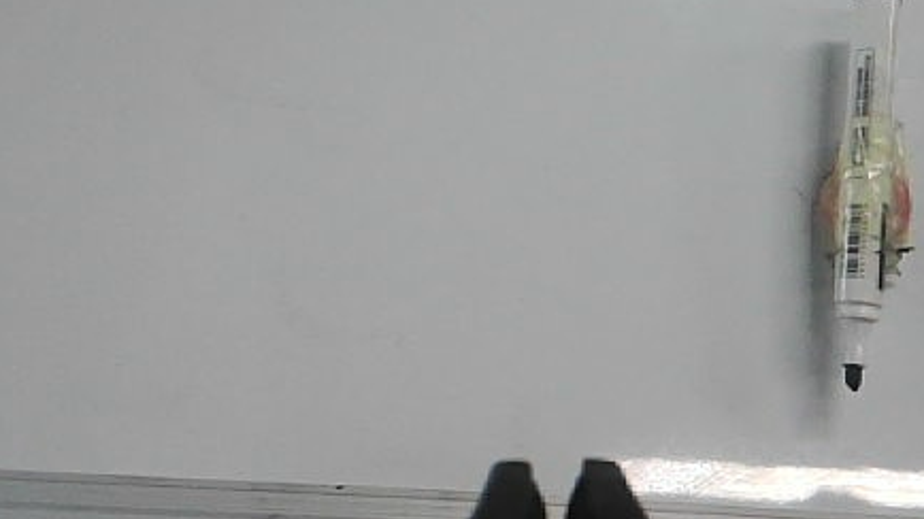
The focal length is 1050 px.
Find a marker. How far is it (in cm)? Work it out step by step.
Position in the image: (867, 196)
Edges: (829, 181), (908, 181)
Apparent size = 908 − 829 = 79 px
True size ≈ 2.5 cm
Depth = focal length × true size ÷ apparent size = 1050 × 2.5 ÷ 79 = 33.2 cm
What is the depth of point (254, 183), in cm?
34.3
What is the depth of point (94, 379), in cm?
32.4
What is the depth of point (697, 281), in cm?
34.0
